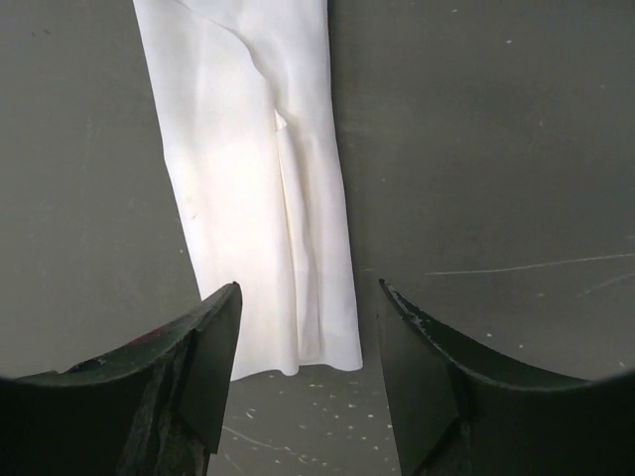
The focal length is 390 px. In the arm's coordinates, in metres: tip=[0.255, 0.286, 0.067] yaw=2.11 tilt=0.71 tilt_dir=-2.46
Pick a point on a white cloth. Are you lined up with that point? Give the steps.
White cloth: pixel (239, 68)
Spot straight below the gripper: (321, 264)
Error right in the picture ≈ -0.042 m
Error up in the picture ≈ 0.097 m
Picture right, in the arm's axes = (cos(yaw), sin(yaw)) = (cos(2.11), sin(2.11)) = (-0.513, 0.858)
Picture up, in the arm's axes = (-sin(yaw), cos(yaw)) = (-0.858, -0.513)
Move = error right × picture right + error up × picture up = -0.042 × (-0.513, 0.858) + 0.097 × (-0.858, -0.513) = (-0.062, -0.086) m
New position = tip + move = (0.255, 0.286) + (-0.062, -0.086) = (0.193, 0.200) m
Distance to move = √((-0.062)² + (-0.086)²) = 0.106 m
Lined up (within 0.02 m)? 0.106 ≥ 0.02, so no
